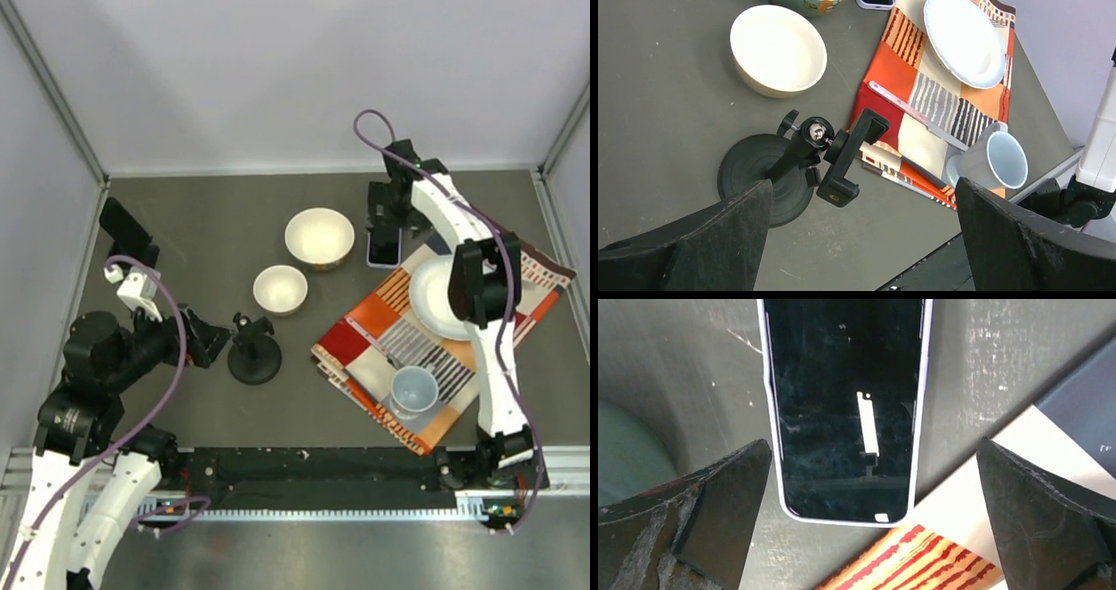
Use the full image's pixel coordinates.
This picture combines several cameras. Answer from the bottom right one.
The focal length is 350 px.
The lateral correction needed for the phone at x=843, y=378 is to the left.
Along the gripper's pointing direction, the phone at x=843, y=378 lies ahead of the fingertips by 3 centimeters.
